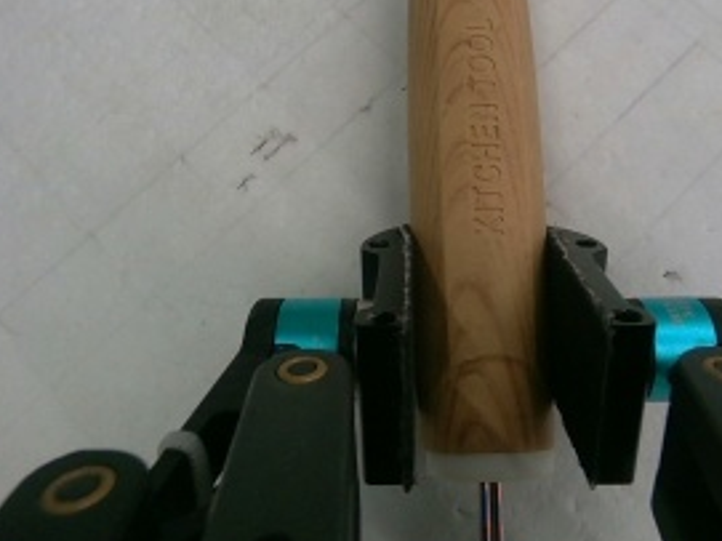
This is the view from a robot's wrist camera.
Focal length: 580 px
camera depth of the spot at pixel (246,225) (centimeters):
11.9
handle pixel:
(475,203)
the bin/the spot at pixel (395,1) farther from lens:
Not in this picture.
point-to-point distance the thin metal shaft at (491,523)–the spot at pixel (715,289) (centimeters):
6.0
